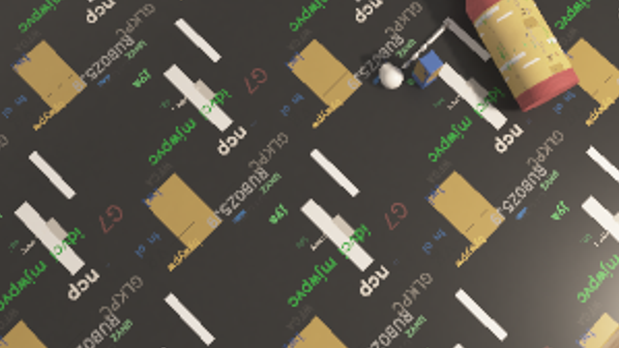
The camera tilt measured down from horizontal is 81°.
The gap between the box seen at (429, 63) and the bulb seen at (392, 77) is 1.2 cm.
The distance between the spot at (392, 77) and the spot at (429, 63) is 4.5 cm.
